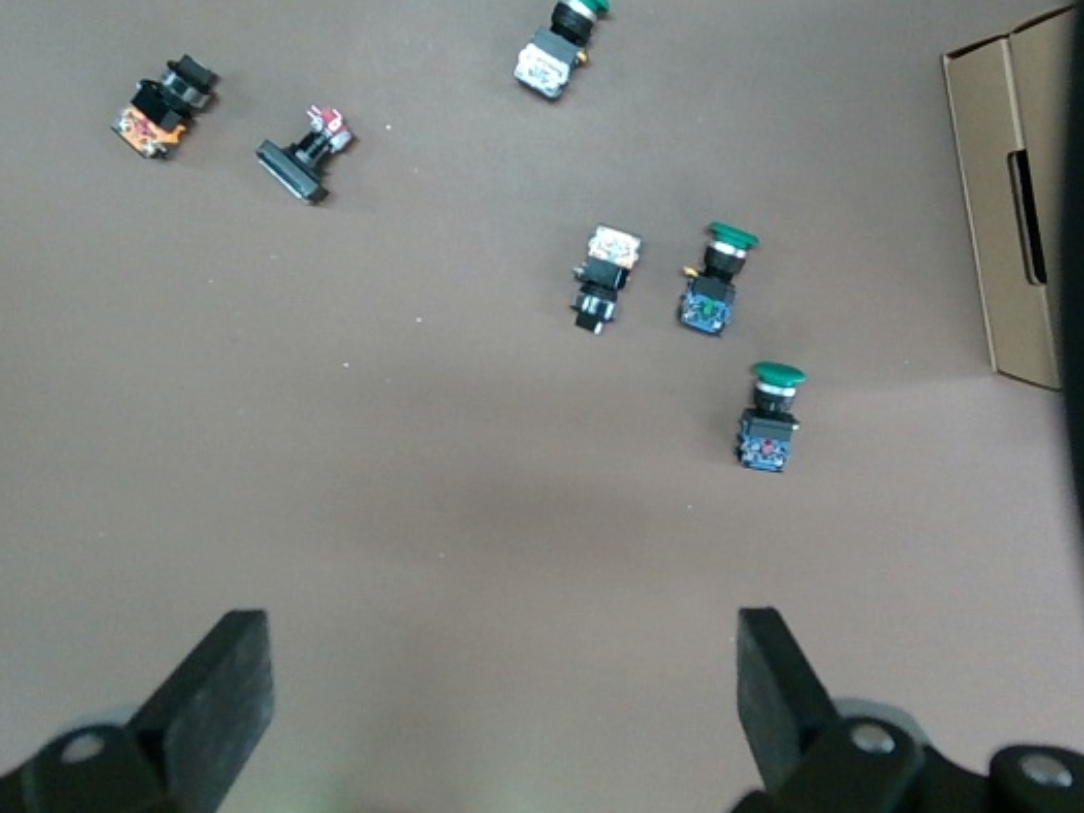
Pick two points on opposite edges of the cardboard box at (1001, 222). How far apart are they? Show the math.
True span ≈ 24.4 cm
Edges: (997, 370), (1008, 34)
Span in pixels = √((1008 - 997)² + (370 - 34)²) = 336 px
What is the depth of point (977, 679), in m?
0.648
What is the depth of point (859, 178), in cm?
59.1
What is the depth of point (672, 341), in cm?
61.3
